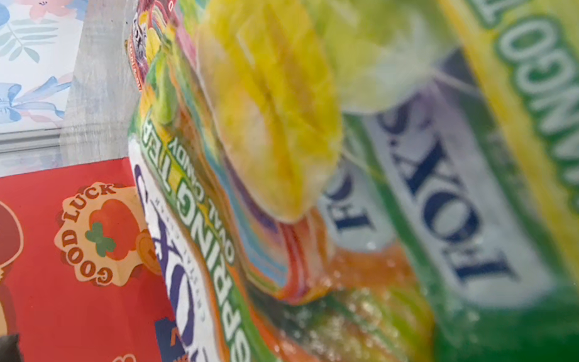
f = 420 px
The estimated depth of point (36, 285) from the camera is 19.7 cm.
Of point (342, 45) and point (156, 19), the camera is closer to point (342, 45).
From the camera's viewpoint, the closer of point (200, 88) and point (180, 294) is point (200, 88).
